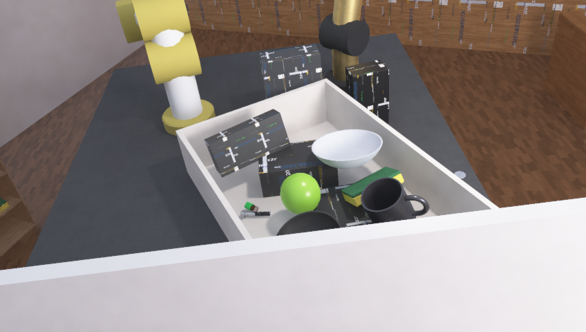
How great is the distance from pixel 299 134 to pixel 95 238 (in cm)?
54.7

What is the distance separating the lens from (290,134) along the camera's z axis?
4.396 feet

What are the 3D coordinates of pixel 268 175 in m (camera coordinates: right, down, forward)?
(-0.053, 0.020, 1.117)

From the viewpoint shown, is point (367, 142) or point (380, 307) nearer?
point (380, 307)

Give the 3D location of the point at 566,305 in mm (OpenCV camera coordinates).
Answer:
(306, 156, 582)

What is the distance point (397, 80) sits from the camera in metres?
1.511

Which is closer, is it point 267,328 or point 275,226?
point 267,328

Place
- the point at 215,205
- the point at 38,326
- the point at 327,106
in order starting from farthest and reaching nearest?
1. the point at 327,106
2. the point at 215,205
3. the point at 38,326

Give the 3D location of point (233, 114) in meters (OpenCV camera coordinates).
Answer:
(-0.139, -0.121, 1.229)

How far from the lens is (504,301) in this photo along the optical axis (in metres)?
0.571

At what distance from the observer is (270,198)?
1.149 meters

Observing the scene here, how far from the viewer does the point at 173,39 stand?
1.277m

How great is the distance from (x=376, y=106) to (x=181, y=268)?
890 mm

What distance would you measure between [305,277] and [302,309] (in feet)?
0.169

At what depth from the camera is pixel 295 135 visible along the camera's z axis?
133.7 cm

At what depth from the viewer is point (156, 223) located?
1127 millimetres

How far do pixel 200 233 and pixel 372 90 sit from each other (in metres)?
0.535

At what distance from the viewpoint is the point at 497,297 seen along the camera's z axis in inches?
22.24

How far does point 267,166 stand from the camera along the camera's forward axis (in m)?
1.128

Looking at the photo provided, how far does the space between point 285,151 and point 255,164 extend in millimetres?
119

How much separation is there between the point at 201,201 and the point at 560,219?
2.675ft

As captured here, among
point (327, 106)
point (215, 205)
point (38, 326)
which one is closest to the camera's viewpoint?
point (38, 326)

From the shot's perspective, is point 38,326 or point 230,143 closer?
point 38,326
